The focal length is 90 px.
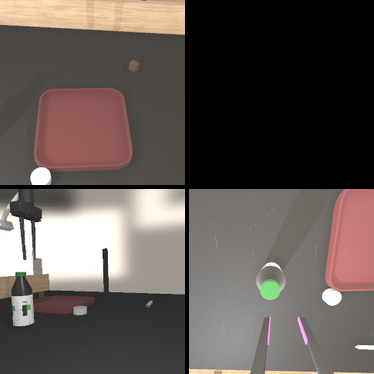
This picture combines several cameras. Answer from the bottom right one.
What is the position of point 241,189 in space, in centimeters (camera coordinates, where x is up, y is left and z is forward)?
(23.9, 10.6, 23.4)

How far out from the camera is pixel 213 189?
0.228m

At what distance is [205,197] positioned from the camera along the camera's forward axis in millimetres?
230

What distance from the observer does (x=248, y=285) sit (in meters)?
0.306

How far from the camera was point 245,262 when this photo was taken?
285 millimetres

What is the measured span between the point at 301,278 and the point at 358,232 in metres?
0.212

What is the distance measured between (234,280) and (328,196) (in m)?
0.365

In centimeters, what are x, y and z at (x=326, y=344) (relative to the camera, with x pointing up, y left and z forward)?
(-26.7, -19.0, 41.0)

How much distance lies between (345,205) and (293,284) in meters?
0.262

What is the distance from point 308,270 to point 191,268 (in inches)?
14.75

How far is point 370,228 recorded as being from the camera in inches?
11.49

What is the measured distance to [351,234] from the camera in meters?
0.291

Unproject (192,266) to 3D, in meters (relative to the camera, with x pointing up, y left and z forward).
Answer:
(0.046, 0.279, 0.273)

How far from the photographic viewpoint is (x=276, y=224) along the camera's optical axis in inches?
10.44

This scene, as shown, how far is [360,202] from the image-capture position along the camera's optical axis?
0.270m

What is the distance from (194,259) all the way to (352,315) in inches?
23.04

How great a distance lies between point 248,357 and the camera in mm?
395
